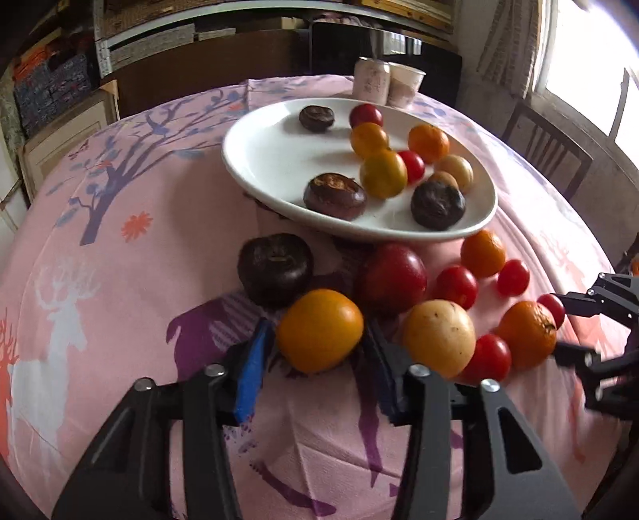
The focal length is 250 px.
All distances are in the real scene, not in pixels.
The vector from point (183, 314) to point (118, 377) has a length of 6 centimetres.
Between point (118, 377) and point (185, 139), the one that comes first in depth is point (118, 377).
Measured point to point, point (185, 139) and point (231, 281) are 24 centimetres apart.
